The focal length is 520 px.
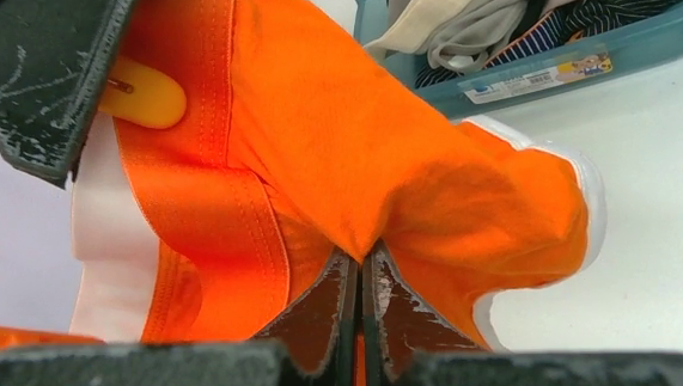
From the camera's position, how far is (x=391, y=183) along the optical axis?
13.0 centimetres

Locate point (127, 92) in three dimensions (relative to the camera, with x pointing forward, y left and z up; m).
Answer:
(0.130, 0.053, 0.025)

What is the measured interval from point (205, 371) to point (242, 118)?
0.11 m

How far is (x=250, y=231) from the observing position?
0.15 metres

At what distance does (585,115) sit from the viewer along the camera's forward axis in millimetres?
448

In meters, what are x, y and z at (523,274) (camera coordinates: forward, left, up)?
(0.158, -0.056, -0.025)

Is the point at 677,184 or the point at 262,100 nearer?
the point at 262,100

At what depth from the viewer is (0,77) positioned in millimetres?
109

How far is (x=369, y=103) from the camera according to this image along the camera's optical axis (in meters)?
0.14

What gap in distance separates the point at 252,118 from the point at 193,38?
2.5 cm

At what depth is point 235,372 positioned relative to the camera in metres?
0.03

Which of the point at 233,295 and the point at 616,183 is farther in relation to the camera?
the point at 616,183

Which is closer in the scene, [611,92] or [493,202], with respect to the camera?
[493,202]

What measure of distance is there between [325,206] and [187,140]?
0.138 feet

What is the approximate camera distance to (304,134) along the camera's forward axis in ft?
0.44

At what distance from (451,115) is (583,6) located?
15.4 cm

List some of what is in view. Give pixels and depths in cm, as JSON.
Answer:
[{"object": "orange underwear", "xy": [357, 135], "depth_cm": 13.5}]

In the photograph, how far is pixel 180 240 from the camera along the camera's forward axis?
5.84 inches
